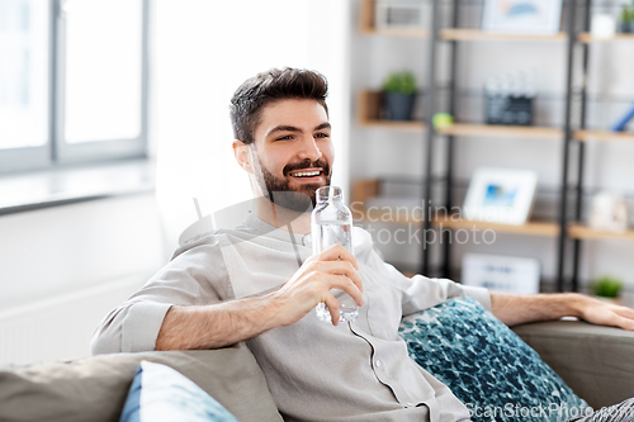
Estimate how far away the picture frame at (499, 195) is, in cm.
360.4
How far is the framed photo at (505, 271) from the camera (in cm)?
362.1
